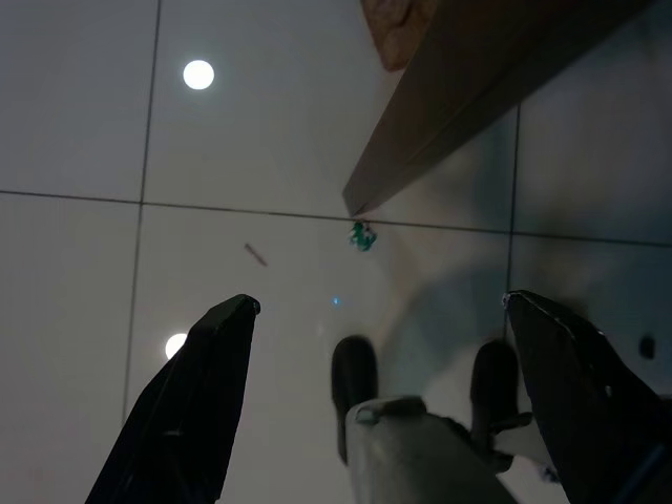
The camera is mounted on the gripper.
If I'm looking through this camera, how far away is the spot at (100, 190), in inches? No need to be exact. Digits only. 25
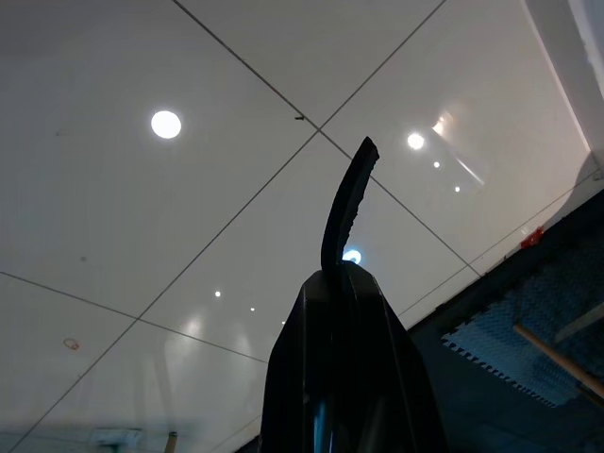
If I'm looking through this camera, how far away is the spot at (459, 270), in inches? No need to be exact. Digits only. 44
